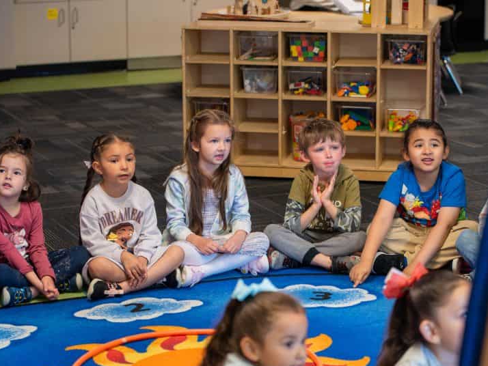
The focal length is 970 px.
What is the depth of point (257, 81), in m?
5.469
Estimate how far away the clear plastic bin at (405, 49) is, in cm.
523.8
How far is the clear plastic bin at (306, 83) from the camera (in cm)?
543.8
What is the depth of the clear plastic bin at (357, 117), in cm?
544.1
